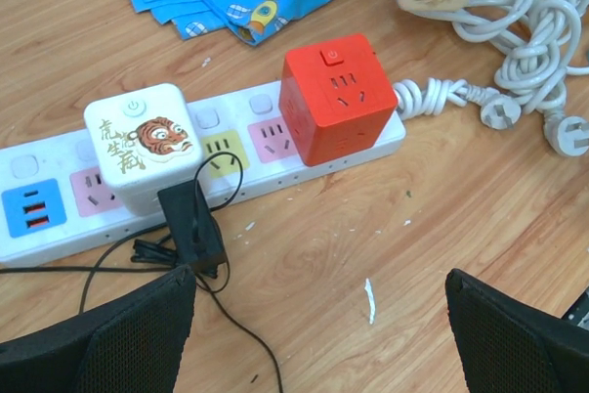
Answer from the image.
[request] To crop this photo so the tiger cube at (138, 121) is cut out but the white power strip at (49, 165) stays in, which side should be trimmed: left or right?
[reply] right
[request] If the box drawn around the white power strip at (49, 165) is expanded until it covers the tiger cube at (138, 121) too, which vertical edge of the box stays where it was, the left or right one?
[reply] left
